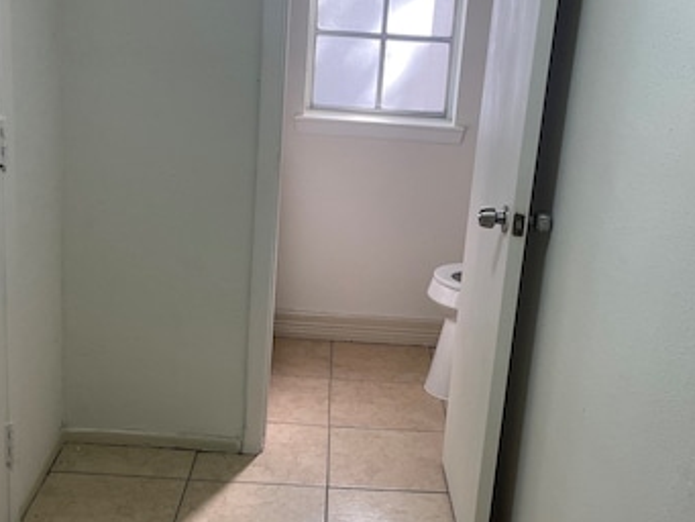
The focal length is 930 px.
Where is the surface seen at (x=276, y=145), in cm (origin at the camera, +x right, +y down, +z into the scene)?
(-19, -30, 245)

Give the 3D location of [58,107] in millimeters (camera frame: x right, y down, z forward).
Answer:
(-745, -396, 2389)

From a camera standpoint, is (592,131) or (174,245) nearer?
(592,131)

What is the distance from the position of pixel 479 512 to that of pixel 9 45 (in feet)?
4.83

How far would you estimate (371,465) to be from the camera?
269 cm

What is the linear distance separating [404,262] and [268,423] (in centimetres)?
98

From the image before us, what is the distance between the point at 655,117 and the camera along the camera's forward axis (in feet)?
4.56

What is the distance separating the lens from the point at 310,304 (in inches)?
144

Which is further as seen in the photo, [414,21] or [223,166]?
[414,21]

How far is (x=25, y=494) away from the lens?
2.32 metres

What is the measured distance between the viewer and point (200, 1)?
7.79ft

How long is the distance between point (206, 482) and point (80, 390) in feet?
1.54

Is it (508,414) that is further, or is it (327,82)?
(327,82)

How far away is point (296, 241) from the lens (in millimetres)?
3566

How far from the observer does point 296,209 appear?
352 cm

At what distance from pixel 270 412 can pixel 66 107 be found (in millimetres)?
1153

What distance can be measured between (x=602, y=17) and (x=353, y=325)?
213 centimetres

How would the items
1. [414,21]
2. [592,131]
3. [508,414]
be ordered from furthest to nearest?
1. [414,21]
2. [508,414]
3. [592,131]

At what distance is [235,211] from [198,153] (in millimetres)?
180

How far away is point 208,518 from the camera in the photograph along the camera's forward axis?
2.36 m

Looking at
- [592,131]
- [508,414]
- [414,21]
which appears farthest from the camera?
[414,21]

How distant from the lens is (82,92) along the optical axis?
2.42 meters

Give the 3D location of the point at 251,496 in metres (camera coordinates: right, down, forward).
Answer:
(-0.26, 0.63, 2.48)
